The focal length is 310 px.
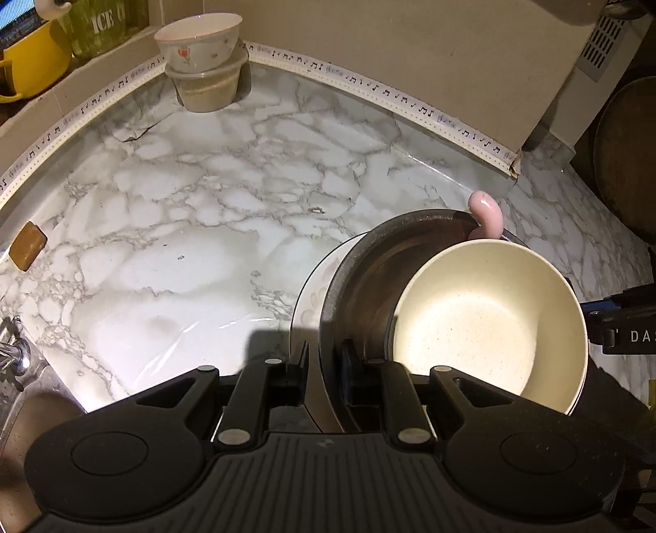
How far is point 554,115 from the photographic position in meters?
0.387

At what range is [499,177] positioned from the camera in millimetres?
317

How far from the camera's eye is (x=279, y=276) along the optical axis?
0.266m

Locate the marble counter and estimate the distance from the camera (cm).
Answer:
(184,229), 27.5 cm

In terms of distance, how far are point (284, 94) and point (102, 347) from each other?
388 millimetres

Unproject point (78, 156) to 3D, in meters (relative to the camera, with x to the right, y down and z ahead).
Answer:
(-0.322, -0.151, 0.283)

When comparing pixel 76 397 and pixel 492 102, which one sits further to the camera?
pixel 492 102

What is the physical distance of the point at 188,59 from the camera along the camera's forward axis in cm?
27.1

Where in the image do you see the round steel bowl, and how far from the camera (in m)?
[361,282], 0.160 m

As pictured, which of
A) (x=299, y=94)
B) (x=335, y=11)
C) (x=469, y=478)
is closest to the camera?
(x=469, y=478)

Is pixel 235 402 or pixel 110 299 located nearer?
pixel 235 402

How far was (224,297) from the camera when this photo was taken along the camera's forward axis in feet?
0.820

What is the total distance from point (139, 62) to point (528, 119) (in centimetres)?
50.0

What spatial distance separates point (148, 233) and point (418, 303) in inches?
10.06

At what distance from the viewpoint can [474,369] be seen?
0.146 meters

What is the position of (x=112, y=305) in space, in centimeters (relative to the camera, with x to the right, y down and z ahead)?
(-19.1, 3.1, 22.9)

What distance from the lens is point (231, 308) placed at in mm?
246

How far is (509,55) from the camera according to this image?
210 mm

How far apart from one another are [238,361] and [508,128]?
0.368 metres
